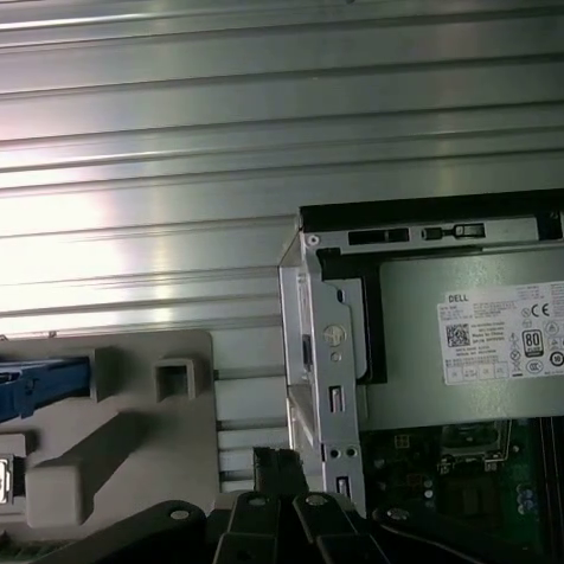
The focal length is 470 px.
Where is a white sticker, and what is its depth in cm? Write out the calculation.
Position in the image: (529, 331)
Opposite edges: (521, 286), (529, 377)
Apparent span = √((529 − 521)² + (377 − 286)²) = 91 px
True span ≈ 4.2 cm
Depth = focal length × true span / apparent span = 470 × 4.2 / 91 = 21.7 cm
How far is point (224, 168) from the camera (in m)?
0.38
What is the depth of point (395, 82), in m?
0.38
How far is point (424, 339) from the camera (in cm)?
21.3
